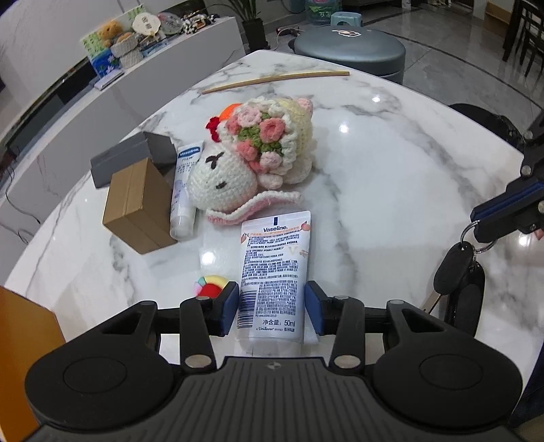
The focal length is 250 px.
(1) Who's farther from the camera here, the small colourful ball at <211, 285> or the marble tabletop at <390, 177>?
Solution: marble tabletop
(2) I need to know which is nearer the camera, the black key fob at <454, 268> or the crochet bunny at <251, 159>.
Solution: black key fob
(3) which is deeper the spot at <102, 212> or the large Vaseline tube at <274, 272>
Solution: spot at <102, 212>
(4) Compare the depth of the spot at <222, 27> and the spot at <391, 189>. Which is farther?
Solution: spot at <222, 27>
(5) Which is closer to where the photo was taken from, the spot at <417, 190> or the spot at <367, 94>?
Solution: spot at <417, 190>
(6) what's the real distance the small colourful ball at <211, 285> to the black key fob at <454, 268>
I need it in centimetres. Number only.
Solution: 15.8
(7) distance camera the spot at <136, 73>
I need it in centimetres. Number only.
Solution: 88.5
